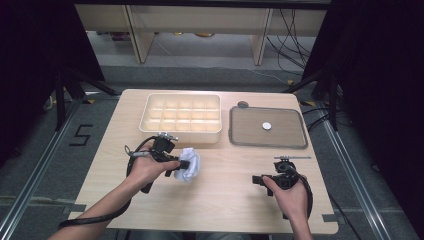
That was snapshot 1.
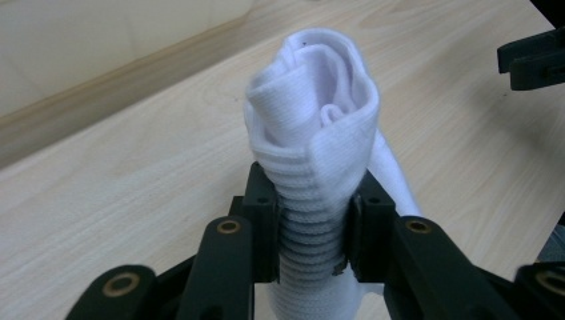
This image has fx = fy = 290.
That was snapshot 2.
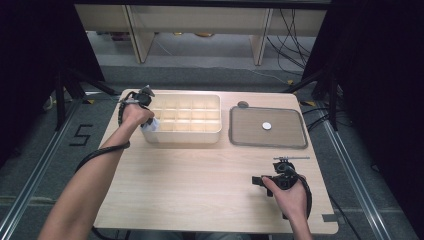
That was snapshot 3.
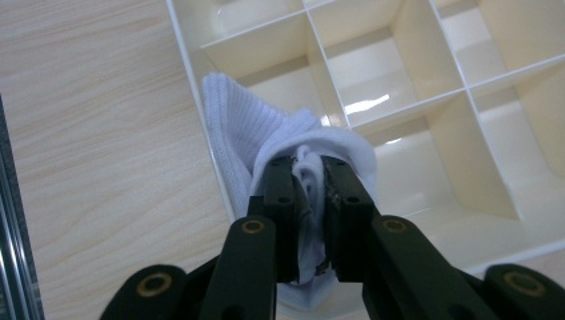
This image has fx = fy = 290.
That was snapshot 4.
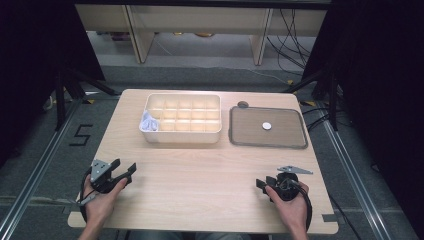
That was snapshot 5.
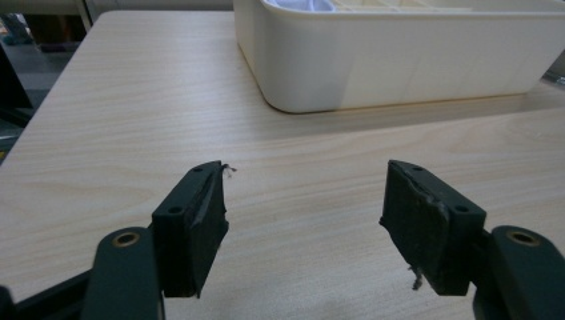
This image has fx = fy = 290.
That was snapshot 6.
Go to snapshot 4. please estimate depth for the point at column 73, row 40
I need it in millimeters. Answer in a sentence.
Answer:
From the lens, the point at column 73, row 40 is about 208 mm away.
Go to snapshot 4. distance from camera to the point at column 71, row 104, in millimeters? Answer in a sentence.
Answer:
The estimated depth of the point at column 71, row 104 from the camera is 204 mm.
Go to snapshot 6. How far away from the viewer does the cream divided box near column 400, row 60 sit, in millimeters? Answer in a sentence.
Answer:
The cream divided box near column 400, row 60 has a depth from the camera of 214 mm.
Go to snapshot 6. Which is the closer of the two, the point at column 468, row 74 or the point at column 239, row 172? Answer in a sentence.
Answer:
Of the two, the point at column 468, row 74 and the point at column 239, row 172, the one nearest the camera is the point at column 239, row 172.
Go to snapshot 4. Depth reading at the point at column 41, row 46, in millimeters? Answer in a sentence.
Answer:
The depth at the point at column 41, row 46 is 209 mm.
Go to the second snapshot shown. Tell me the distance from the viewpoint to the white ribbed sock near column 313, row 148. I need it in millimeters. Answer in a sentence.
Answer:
The camera is separated from the white ribbed sock near column 313, row 148 by 78 mm.
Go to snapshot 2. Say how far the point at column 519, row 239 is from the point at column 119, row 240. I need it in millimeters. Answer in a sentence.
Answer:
The straight-line distance between the point at column 519, row 239 and the point at column 119, row 240 is 308 mm.
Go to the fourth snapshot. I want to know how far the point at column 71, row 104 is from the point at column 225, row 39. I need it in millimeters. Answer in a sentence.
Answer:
The actual distance between the point at column 71, row 104 and the point at column 225, row 39 is close to 135 mm.
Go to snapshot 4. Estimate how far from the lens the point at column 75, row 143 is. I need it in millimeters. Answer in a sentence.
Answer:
The point at column 75, row 143 is at a depth of 201 mm.
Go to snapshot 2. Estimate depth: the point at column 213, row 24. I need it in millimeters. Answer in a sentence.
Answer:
The estimated depth of the point at column 213, row 24 from the camera is 221 mm.
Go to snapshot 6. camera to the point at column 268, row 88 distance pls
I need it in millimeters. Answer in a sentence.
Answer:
Measured from the camera, the point at column 268, row 88 is 225 mm away.
